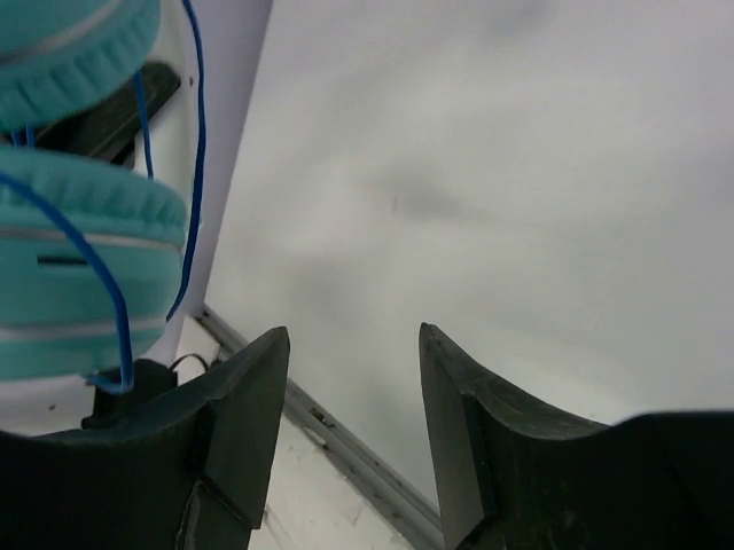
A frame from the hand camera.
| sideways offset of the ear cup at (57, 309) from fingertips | 63 millimeters left |
